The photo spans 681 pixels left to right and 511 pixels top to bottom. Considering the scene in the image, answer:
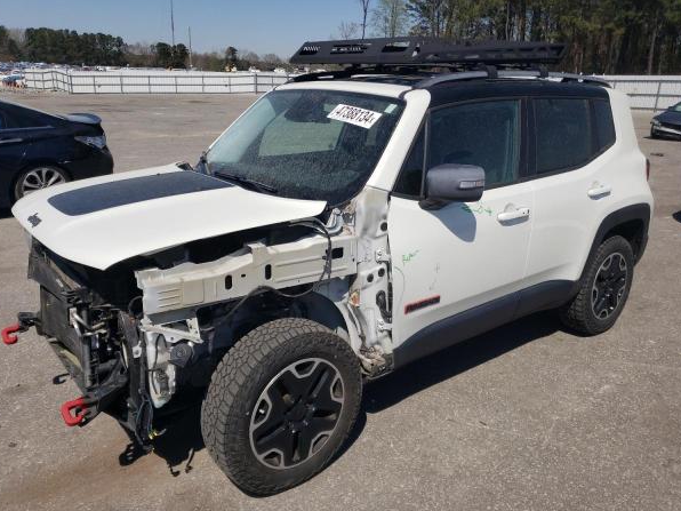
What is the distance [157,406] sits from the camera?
267 centimetres

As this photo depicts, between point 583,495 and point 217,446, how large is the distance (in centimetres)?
179

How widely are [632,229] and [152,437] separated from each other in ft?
12.9

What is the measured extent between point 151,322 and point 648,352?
3.68 meters

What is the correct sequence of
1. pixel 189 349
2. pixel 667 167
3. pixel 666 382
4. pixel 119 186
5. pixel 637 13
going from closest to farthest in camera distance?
1. pixel 189 349
2. pixel 119 186
3. pixel 666 382
4. pixel 667 167
5. pixel 637 13

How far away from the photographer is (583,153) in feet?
13.7

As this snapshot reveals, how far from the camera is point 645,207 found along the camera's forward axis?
15.4 ft

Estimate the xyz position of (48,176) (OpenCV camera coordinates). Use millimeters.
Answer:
(-3811, -1030, 7937)

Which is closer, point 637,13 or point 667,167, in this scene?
point 667,167

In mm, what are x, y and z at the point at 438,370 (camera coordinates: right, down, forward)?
(673, 795, 4152)

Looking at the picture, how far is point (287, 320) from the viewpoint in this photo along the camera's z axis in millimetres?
2869

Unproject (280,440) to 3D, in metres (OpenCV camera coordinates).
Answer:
(-0.28, 0.87, 2.83)

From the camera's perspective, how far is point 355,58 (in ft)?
12.8

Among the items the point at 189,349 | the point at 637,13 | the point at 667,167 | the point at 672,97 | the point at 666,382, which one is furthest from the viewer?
the point at 637,13

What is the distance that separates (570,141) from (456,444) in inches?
85.8

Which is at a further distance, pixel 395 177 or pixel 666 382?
pixel 666 382

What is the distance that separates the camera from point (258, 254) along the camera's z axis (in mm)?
2677

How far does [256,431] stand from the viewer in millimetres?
2737

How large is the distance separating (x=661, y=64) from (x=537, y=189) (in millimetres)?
60662

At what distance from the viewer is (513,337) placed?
4702mm

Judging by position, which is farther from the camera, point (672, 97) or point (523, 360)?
point (672, 97)

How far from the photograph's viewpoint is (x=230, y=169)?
365 cm

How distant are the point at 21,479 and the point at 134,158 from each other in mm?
10106
